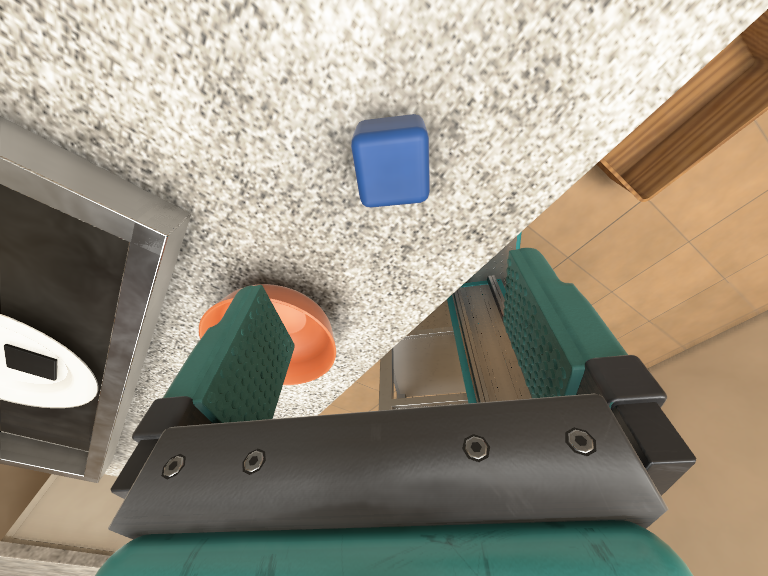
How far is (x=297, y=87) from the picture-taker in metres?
0.241

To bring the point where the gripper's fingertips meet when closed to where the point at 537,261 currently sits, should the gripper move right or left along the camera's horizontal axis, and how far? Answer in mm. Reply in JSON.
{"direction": "right", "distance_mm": 49}

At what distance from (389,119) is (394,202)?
0.062m

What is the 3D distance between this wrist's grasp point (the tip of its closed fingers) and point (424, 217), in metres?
0.196

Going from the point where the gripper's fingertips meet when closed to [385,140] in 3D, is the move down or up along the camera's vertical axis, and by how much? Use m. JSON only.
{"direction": "up", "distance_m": 0.107}

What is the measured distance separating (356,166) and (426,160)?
5.0 centimetres

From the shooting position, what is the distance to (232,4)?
0.211 metres

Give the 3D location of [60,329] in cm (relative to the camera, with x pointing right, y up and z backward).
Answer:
(-42.8, -5.5, -41.5)

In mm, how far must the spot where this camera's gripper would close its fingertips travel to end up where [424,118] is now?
190

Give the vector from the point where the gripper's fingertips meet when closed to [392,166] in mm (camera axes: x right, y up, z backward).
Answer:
(5, 93, -92)

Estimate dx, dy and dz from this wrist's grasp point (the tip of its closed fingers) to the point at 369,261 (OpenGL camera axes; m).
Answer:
(-0.017, 0.036, -0.211)

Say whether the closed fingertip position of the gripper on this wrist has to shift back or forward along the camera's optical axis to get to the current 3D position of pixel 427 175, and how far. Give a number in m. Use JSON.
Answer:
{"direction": "forward", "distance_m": 0.099}

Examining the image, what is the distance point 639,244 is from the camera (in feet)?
4.250

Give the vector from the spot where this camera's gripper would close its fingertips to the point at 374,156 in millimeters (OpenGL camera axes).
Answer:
(-8, 98, -88)

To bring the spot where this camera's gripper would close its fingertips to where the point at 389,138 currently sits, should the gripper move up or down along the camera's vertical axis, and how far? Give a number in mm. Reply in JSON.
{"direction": "up", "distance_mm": 108}

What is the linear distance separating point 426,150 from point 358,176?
52mm

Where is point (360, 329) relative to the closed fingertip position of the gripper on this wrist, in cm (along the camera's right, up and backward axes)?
(-3.2, -4.8, -28.0)

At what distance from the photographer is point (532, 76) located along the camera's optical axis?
234mm

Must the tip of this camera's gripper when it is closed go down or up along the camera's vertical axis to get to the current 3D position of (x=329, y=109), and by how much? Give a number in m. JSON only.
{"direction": "up", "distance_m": 0.149}

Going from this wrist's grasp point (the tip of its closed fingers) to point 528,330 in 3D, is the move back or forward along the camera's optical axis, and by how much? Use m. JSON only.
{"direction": "back", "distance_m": 0.029}
